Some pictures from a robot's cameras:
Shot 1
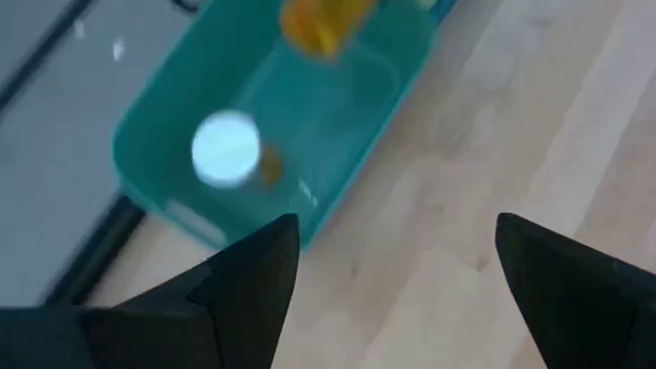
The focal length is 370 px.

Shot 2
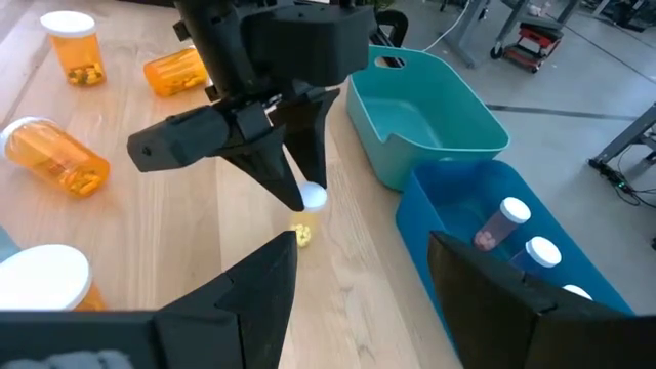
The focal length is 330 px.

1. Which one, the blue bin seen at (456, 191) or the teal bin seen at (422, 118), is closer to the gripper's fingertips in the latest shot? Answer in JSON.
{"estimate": "blue bin"}
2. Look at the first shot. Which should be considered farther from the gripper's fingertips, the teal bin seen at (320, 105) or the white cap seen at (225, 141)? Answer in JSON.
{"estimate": "teal bin"}
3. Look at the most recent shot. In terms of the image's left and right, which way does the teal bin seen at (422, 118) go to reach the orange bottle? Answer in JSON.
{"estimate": "left"}
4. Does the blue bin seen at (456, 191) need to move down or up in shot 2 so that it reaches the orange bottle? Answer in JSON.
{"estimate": "up"}
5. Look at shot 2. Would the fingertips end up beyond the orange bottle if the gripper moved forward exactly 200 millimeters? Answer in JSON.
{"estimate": false}
